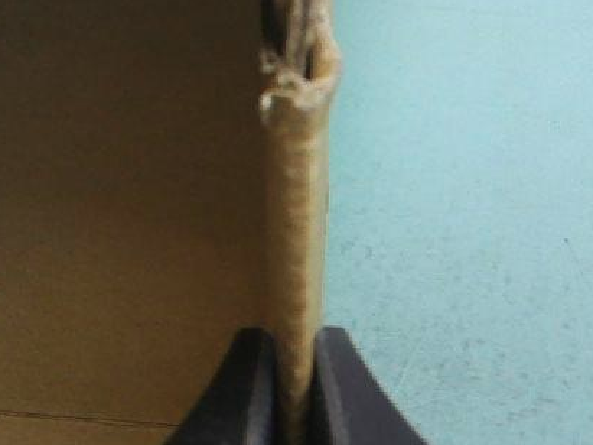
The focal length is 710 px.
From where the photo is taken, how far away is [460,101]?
1.239 ft

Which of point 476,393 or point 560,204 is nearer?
point 476,393

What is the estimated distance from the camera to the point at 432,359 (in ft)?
0.93

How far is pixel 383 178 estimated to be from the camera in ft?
1.12

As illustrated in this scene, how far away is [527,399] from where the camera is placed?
27.3 centimetres

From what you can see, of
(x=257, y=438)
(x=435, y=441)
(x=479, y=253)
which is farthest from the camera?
(x=479, y=253)

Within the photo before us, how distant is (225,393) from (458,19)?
375 millimetres

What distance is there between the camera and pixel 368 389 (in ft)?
0.32

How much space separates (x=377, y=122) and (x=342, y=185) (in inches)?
1.90

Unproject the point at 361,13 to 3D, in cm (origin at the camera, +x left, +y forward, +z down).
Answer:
(-3.9, 42.9, -12.7)

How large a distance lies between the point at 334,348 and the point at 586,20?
382mm

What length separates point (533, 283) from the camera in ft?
1.00

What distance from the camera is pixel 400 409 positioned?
27.1 centimetres

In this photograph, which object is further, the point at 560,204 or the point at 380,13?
the point at 380,13

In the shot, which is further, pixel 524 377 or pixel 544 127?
pixel 544 127

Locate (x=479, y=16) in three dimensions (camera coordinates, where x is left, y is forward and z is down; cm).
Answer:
(-11.0, 42.7, -12.4)

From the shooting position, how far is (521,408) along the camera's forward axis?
0.27 m

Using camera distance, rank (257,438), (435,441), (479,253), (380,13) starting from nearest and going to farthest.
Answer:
1. (257,438)
2. (435,441)
3. (479,253)
4. (380,13)

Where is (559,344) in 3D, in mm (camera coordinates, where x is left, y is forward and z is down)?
(-103, 288, 48)

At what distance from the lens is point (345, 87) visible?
0.39 m

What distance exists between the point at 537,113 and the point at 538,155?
0.101ft

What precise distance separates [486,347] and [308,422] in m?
0.20

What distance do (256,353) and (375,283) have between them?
0.20 m
